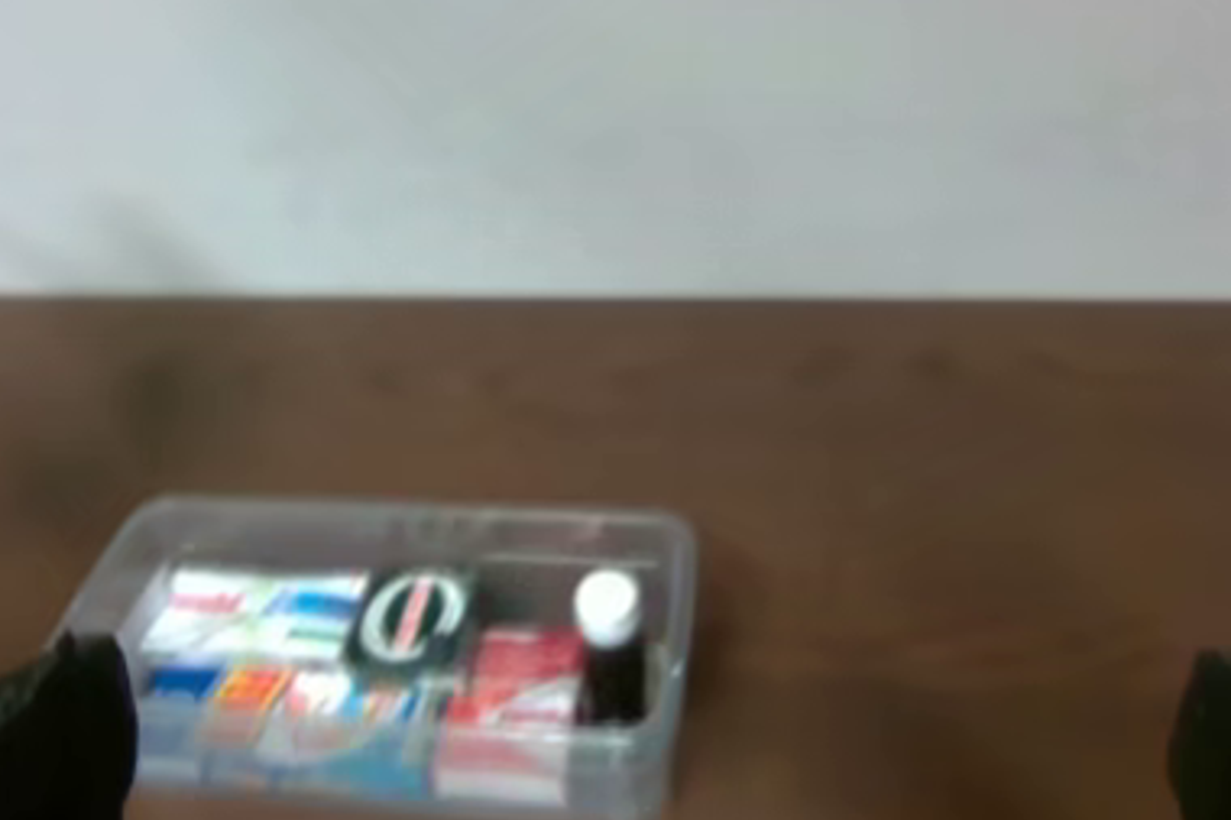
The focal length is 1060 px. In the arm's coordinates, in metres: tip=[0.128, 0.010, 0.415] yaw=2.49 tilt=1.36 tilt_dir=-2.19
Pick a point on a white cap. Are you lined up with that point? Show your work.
White cap: at (607, 594)
Spot straight below the gripper: below the picture
Offset right in the picture ~ -0.065 m
Offset up in the picture ~ 0.270 m
Picture right, in the arm's axes = (cos(yaw), sin(yaw)) = (cos(2.49), sin(2.49)) = (-0.795, 0.606)
Picture up, in the arm's axes = (-sin(yaw), cos(yaw)) = (-0.606, -0.795)
Move = offset right * picture right + offset up * picture up = -0.065 * (-0.795, 0.606) + 0.270 * (-0.606, -0.795) = (-0.112, -0.254) m
Goal = tip + move = (0.128, 0.010) + (-0.112, -0.254) = (0.016, -0.244) m
Distance to move = sqrt((-0.112)**2 + (-0.254)**2) = 0.278 m
Lined up (within 0.02 m)? 0.278 >= 0.02, so no
